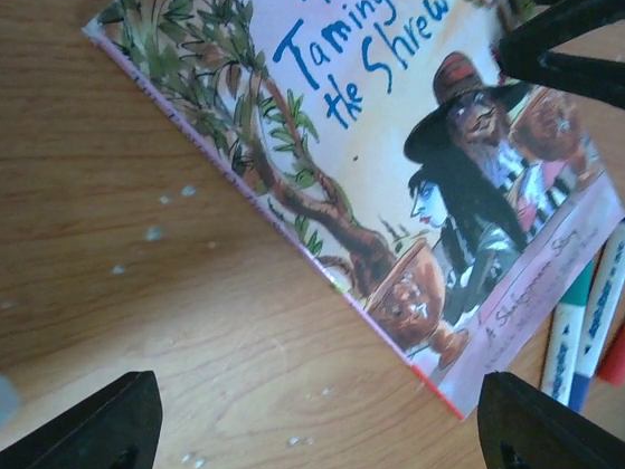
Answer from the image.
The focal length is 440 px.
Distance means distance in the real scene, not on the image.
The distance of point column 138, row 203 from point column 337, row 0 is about 3.2 inches.
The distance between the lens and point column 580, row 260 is 8.0 inches.
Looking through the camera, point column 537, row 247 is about 7.5 inches away.
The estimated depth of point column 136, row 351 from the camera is 4.7 inches.
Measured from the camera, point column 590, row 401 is 10.1 inches away.
